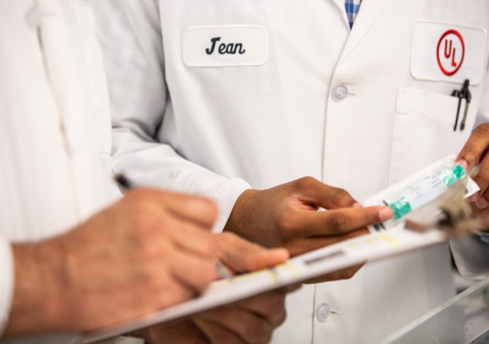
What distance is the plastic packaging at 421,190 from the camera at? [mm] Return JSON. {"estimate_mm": 453}
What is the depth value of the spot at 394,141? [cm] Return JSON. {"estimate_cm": 62.1}
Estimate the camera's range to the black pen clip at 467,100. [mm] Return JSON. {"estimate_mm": 643}
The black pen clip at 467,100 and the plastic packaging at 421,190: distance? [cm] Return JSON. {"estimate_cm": 24.9}
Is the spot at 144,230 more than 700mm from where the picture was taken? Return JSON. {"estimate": false}
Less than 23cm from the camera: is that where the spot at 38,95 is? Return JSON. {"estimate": false}
